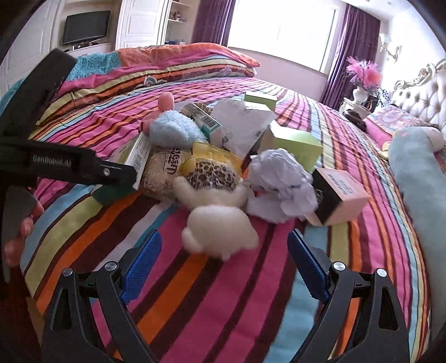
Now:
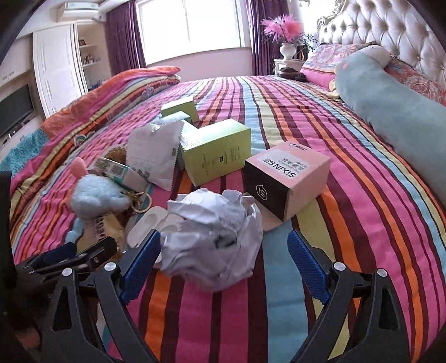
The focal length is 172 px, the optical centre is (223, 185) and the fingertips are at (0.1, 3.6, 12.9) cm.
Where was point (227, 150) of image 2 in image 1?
[301, 154]
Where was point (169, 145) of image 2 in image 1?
[256, 126]
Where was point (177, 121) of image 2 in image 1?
[270, 112]
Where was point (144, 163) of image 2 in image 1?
[227, 130]
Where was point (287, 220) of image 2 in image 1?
[325, 226]
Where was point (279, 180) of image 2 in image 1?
[336, 192]
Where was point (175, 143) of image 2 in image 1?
[262, 128]
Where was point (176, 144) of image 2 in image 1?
[262, 129]
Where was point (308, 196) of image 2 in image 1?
[345, 216]
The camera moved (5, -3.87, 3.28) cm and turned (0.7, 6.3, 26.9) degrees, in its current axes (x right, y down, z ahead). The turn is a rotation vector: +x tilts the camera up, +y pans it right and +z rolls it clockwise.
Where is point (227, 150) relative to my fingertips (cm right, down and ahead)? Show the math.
In image 1: (301, 154)
Lens distortion: too large to triangulate
Estimated depth ≈ 20.9 cm
Right of the camera ≈ 0.4 cm
Down from the camera ≈ -4.4 cm
From the fingertips = (right, down, depth) - fingertips = (0.4, -4.4, 20.9) - (0.1, 3.6, 12.9) = (0.3, -8.0, 8.0) cm
Is that point where the fingertips would close? no
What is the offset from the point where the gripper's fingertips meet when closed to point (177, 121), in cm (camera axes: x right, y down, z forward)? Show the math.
In image 1: (270, 112)
Lens distortion: too large to triangulate
Estimated depth ≈ 21.5 cm
Right of the camera ≈ -6.2 cm
Down from the camera ≈ -8.7 cm
From the fingertips = (right, down, depth) - fingertips = (-6.2, -8.7, 21.5) - (0.1, 3.6, 12.9) = (-6.3, -12.3, 8.6) cm
Is that point where the fingertips would close? no
